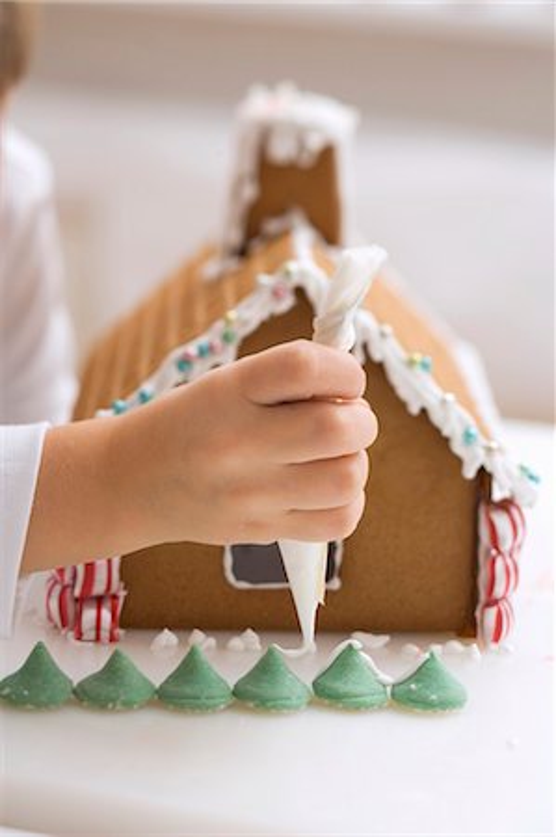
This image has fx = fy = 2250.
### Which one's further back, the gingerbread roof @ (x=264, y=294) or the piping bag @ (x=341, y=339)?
gingerbread roof

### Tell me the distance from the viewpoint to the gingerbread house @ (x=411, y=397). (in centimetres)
94.6

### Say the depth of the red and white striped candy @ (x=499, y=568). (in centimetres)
95.2

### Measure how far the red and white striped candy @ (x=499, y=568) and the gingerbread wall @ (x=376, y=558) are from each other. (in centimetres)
5.2

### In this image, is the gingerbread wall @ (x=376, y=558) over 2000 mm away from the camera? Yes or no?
no

